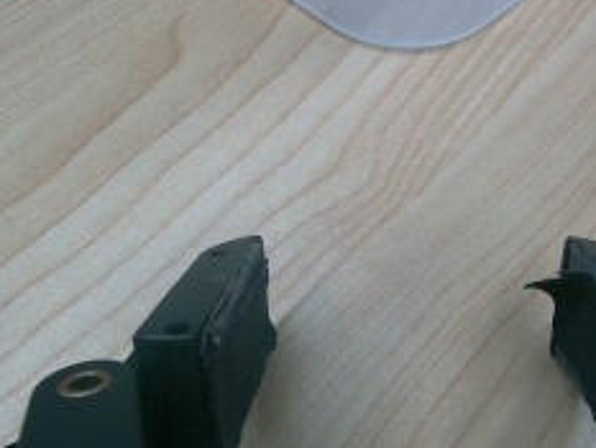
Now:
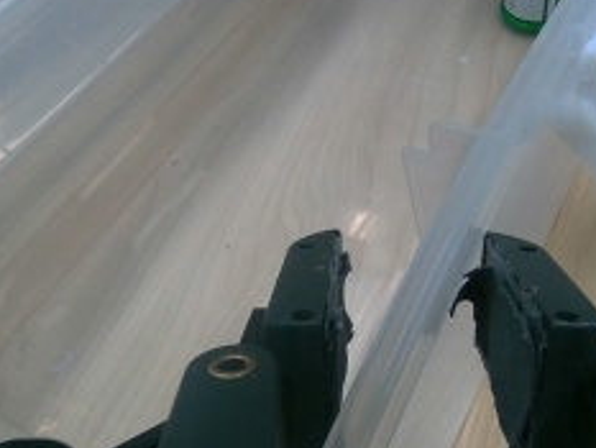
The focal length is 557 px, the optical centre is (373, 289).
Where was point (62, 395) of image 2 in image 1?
out of view
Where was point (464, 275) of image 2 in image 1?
moved
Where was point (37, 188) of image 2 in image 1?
out of view
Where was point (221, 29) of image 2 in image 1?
out of view
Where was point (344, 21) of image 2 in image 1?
out of view
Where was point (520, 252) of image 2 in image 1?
on the gripper
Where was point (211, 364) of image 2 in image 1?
on the gripper
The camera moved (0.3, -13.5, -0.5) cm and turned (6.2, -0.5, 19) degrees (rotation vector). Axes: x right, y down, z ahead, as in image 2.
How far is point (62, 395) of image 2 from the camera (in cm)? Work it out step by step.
Match in image 1: out of view, so can't triangulate
Depth ~ 20.6 cm
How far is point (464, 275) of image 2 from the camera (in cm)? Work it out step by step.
Match in image 1: it moved, so can't triangulate
Depth ~ 10.4 cm
